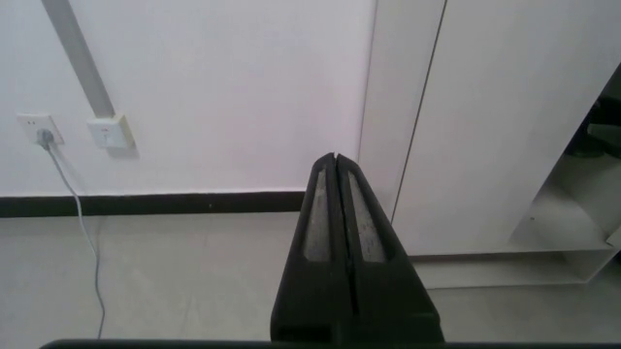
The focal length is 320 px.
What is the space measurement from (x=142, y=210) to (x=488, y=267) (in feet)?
2.76

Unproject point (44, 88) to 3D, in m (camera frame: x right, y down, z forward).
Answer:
(-0.514, -0.179, 0.605)

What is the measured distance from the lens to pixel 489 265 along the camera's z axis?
0.73 m

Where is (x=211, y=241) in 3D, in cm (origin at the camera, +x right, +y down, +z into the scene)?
(-23.2, 14.7, 74.8)

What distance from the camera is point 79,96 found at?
24.21 inches

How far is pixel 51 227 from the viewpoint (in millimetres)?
762

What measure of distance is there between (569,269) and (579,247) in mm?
142

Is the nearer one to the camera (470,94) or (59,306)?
(470,94)

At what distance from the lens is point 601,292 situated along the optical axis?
71.9 centimetres

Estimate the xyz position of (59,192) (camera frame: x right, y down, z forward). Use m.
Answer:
(-0.590, 0.028, 0.739)

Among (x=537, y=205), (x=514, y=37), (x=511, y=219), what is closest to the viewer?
(x=514, y=37)

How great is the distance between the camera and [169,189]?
0.76 meters

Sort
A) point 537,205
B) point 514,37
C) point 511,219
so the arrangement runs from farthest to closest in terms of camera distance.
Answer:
point 537,205 → point 511,219 → point 514,37

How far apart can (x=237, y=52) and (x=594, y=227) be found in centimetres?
82.0

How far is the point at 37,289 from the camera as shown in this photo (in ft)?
2.18

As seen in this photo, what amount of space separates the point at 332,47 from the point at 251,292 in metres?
0.53

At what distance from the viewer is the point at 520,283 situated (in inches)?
28.37

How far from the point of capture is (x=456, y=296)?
2.266ft

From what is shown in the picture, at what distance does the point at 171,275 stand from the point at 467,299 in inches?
25.69

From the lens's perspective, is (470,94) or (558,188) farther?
(558,188)

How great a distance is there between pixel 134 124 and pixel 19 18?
0.788ft

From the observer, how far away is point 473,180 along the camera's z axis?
49.4cm
